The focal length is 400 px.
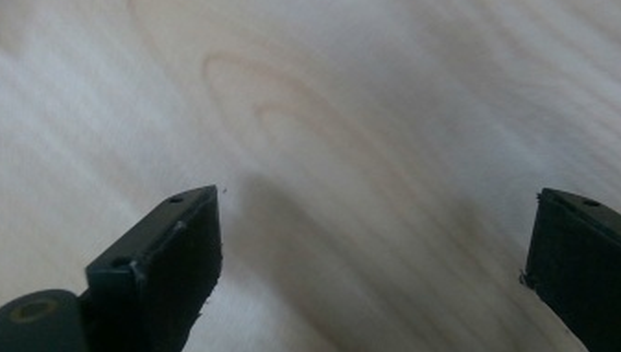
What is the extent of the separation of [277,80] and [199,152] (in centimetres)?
3.1

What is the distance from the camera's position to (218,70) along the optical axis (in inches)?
4.72

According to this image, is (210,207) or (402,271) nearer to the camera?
(210,207)

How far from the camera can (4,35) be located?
0.125 metres

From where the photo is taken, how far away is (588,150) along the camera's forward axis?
116 millimetres

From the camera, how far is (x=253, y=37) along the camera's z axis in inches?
4.71

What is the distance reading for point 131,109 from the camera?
0.121 metres

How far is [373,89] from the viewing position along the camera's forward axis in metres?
0.121

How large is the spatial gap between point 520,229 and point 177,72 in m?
0.114

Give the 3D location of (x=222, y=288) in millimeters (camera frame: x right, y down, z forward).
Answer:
(-27, 35, 124)

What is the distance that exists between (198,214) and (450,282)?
0.264 ft

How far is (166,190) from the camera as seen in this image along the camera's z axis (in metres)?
0.122

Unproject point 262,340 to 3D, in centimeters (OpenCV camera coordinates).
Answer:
(-1.5, 5.0, 12.1)

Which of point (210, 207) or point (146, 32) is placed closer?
point (210, 207)

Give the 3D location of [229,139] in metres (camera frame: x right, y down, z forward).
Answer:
(-0.024, -0.011, 0.120)

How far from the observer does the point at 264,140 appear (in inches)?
4.72

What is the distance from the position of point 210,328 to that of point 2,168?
78mm

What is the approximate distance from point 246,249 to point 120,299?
0.057 meters

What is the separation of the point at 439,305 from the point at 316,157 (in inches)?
2.36

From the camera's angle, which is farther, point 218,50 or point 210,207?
point 218,50

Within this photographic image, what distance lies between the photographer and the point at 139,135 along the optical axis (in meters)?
0.121
